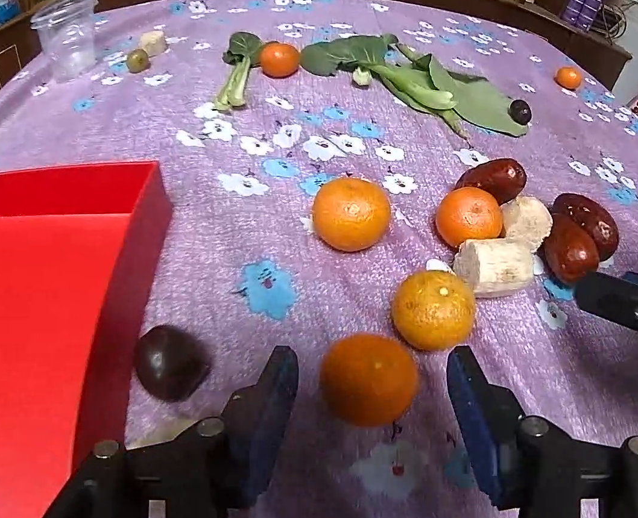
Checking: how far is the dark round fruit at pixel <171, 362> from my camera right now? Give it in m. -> 0.116 metres.
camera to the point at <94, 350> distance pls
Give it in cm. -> 10.4 centimetres.
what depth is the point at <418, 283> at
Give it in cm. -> 13.7 centimetres.
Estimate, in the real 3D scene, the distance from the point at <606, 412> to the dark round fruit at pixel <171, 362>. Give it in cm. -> 18.9 centimetres.
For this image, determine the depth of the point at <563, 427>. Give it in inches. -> 4.8 inches.
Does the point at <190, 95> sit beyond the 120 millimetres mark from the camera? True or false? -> True.
